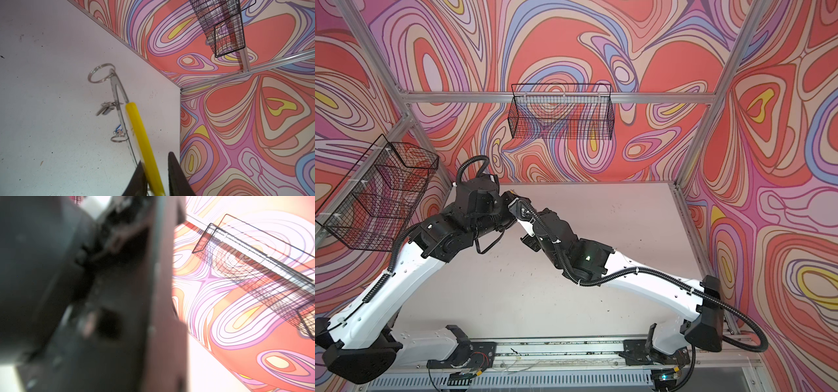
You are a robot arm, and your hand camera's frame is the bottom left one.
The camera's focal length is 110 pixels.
**How distant is point (262, 312) from point (249, 204)? Give it in centimeters. Return JSON.**
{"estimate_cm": 39.2}

**Estimate depth: point (280, 281). Give it in centimeters. Return JSON.**
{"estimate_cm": 39.8}

**Please report the distance between the lens and point (262, 312). Give it in centimeters. Return JSON.**
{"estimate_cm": 45.4}

**Quick one: point (203, 317) or point (226, 296), which is farther out from the camera? Return JSON.**
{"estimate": "point (203, 317)"}

